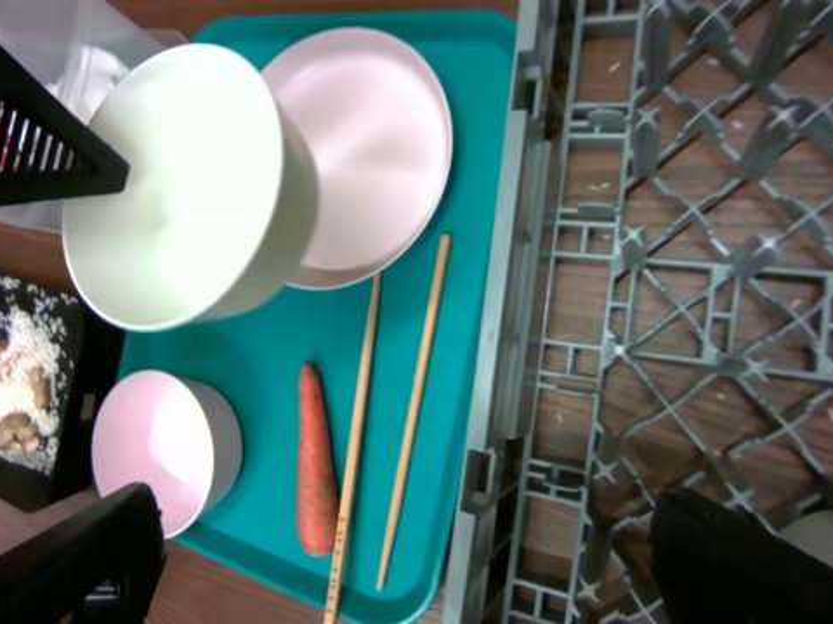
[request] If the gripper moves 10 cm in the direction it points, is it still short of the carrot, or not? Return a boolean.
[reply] True
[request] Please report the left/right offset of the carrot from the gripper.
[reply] Left: 6.1 cm.
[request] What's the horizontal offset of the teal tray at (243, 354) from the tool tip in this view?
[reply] Left: 12.7 cm.
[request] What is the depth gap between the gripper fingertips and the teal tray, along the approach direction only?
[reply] About 30.6 cm.
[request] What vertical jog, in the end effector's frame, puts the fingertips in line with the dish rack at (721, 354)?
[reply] Down: 7.3 cm.
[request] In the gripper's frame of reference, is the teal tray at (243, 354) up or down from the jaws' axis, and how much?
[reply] Down: 14.0 cm.
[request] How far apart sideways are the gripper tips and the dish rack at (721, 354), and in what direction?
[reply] Right: 16.5 cm.
